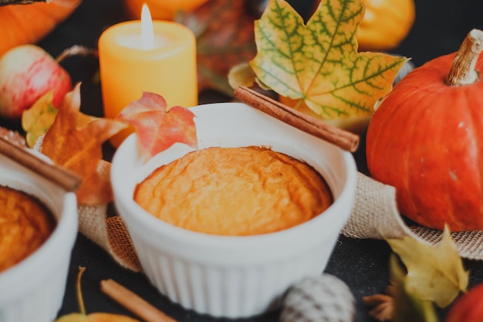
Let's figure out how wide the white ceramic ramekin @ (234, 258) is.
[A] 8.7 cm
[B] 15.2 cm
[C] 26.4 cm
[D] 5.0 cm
A
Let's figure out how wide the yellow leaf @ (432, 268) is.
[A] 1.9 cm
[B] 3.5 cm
B
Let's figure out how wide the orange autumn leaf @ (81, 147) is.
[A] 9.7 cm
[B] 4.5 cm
B
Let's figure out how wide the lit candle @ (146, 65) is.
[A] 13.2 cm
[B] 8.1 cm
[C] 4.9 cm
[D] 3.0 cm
C
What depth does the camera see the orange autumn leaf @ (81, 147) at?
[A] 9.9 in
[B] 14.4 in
B
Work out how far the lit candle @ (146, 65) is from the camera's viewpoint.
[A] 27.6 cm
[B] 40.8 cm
B
